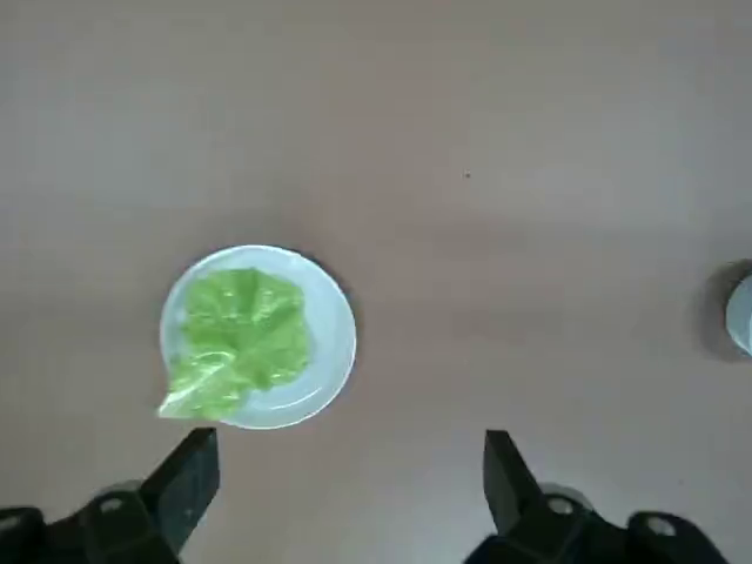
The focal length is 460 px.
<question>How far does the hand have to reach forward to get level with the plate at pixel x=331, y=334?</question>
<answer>0.297m</answer>
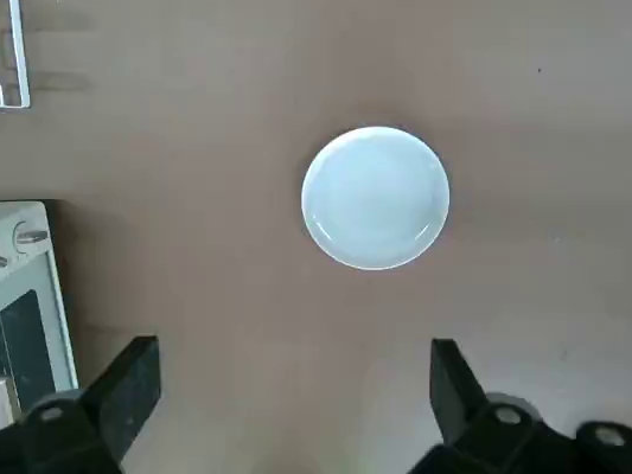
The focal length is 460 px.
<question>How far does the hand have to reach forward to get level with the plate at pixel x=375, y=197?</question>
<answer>0.443m</answer>
